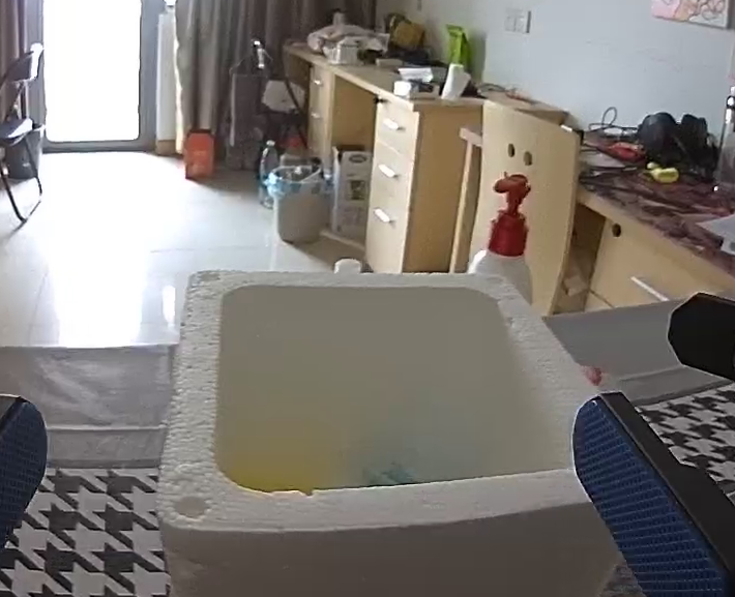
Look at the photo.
<question>Between the white foam box at x=375, y=590 and the houndstooth table cloth at x=65, y=538, which is nearer the lens?
[A] the white foam box
[B] the houndstooth table cloth</question>
<answer>A</answer>
<question>does the spot at pixel x=407, y=527 sit further than 30 cm away from the lens
[A] No
[B] Yes</question>
<answer>A</answer>
<question>Find out if the spot at pixel x=122, y=531 is farther than 90 cm from the camera
[A] No
[B] Yes</question>
<answer>A</answer>
